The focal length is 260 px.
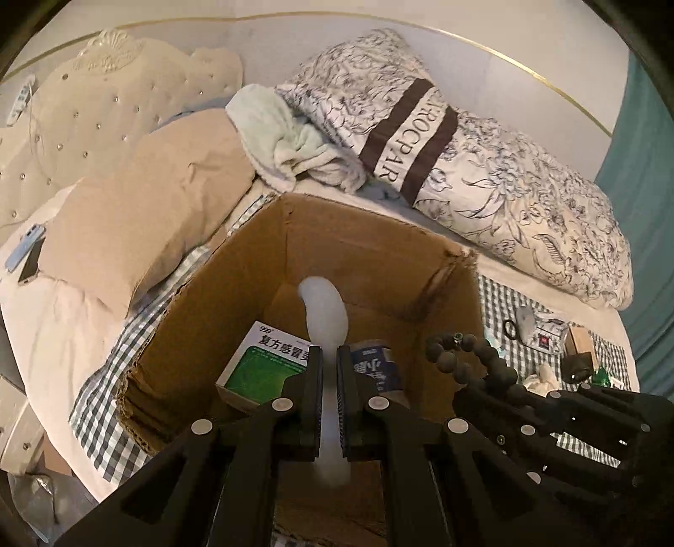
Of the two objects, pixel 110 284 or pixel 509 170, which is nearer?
pixel 110 284

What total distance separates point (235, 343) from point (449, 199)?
0.424m

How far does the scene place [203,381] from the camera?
205mm

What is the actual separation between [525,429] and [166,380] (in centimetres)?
21.1

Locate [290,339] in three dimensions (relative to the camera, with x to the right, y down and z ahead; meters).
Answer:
(-0.033, 0.046, 0.230)

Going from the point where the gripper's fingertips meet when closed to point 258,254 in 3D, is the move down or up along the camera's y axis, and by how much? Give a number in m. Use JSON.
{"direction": "up", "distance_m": 0.070}

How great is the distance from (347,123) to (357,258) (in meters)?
0.313

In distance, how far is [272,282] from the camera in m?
0.326

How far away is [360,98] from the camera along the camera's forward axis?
1.472 feet

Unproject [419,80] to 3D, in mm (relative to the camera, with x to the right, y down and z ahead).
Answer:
(204, -463, 410)

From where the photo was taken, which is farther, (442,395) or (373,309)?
(373,309)

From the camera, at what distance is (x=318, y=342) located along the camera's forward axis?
5.08 inches

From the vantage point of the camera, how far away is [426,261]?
26.9 cm

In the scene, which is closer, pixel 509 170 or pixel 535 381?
pixel 535 381

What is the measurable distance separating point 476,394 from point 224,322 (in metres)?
0.208

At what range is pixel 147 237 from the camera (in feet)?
0.890

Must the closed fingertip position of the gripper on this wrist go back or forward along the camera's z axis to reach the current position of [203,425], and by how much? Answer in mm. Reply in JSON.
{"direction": "back", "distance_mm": 66}

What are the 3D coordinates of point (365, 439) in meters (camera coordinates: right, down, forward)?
(0.011, 0.045, 0.067)

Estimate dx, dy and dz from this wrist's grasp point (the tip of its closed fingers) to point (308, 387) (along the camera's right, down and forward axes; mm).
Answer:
(-6, 1, -41)

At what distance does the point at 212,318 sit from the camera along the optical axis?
0.205m

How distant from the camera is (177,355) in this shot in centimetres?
16.3

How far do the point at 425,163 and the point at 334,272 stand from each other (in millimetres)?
279

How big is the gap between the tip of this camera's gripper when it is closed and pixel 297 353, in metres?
0.096

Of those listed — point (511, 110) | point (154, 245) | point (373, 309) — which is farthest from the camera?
point (511, 110)

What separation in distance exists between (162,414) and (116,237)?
0.245 metres

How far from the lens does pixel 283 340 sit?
228 millimetres

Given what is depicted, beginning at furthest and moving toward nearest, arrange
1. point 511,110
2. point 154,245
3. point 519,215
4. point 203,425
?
point 511,110
point 519,215
point 154,245
point 203,425
